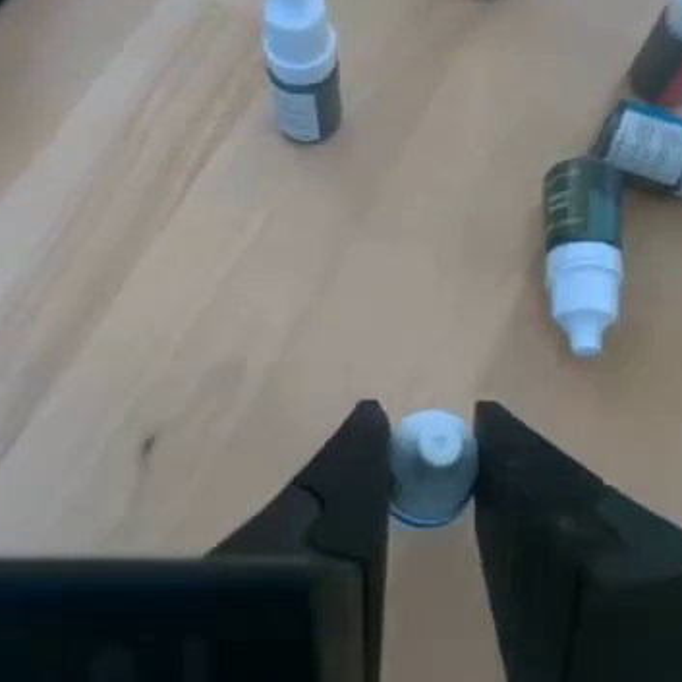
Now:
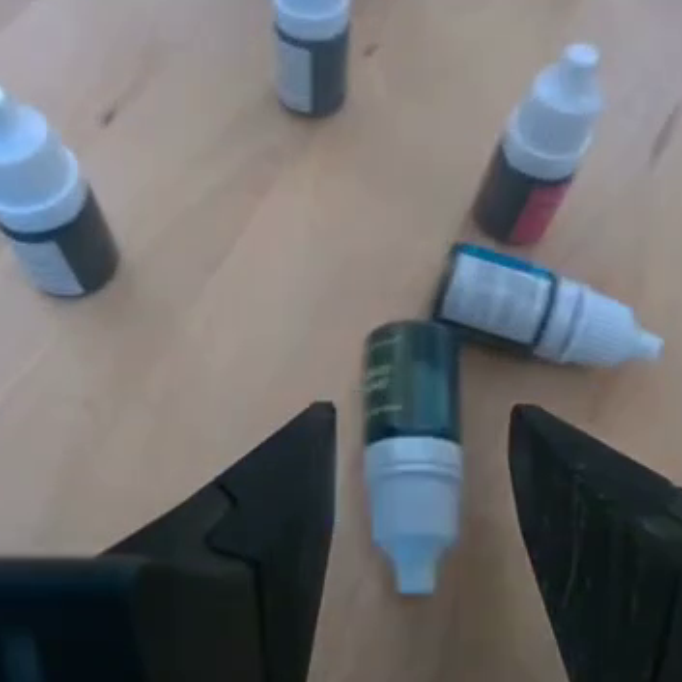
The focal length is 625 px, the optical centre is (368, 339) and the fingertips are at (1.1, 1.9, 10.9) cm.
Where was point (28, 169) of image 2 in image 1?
[306, 34]
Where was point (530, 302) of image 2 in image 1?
[680, 153]
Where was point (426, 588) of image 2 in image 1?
[593, 347]
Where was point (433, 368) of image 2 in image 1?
[603, 194]
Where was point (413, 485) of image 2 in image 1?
[585, 275]
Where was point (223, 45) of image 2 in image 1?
out of view
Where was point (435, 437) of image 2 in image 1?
[604, 243]
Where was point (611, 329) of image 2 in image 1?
out of view
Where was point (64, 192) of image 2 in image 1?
[326, 55]
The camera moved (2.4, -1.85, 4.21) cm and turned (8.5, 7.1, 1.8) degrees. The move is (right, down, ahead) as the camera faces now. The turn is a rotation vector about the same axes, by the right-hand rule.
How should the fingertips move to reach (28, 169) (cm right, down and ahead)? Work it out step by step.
In image 1: (306, 34)
Lens distortion: small
Corrected for the turn = (306, 34) rotated by (-8.5, -7.1, -1.8) degrees = (224, 140)
Disparity in x = 224 − 28 = 196 px
Pixels from centre = 224 − 368 = -144 px
Depth = (focal length × move right − pixels from centre × move ahead) ÷ disparity = (625 × 2.4 − (-144) × 4.21) ÷ 196 = (1500 − (-606.24)) ÷ 196 = 2106.24 ÷ 196 = 10.7 cm
Right of the camera = (x − centre x) × depth ÷ focal length = (28 − 368) × 10.7 ÷ 625 = -5.8 cm
Down from the camera = (y − centre y) × depth ÷ focal length = (169 − 339) × 10.7 ÷ 625 = -2.9 cm
From the fingertips = (right, down, depth) − fingertips = (-5.8, -2.9, 10.7) − (1.1, 1.9, 10.9) = (-6.9, -4.8, -0.2) cm
If I closed now, would that point be between the fingertips? no
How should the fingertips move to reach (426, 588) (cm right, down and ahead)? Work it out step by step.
In image 1: (593, 347)
Lens distortion: small
Corrected for the turn = (593, 347) rotated by (-8.5, -7.1, -1.8) degrees = (512, 433)
Disparity in y = 433 − 588 = -155 px
Pixels from centre = 433 − 339 = 94 px
Depth = (focal length × move down − pixels from centre × move ahead) ÷ disparity = (625 × (-1.85) − 94 × 4.21) ÷ (-155) = (-1156.25 − 395.74) ÷ (-155) = -1551.99 ÷ (-155) = 10.0 cm
Right of the camera = (x − centre x) × depth ÷ focal length = (426 − 368) × 10.0 ÷ 625 = 0.9 cm
Down from the camera = (y − centre y) × depth ÷ focal length = (588 − 339) × 10.0 ÷ 625 = 4.0 cm
From the fingertips = (right, down, depth) − fingertips = (0.9, 4.0, 10.0) − (1.1, 1.9, 10.9) = (-0.2, 2.1, -0.9) cm
If I closed now, would that point be between the fingertips? maybe
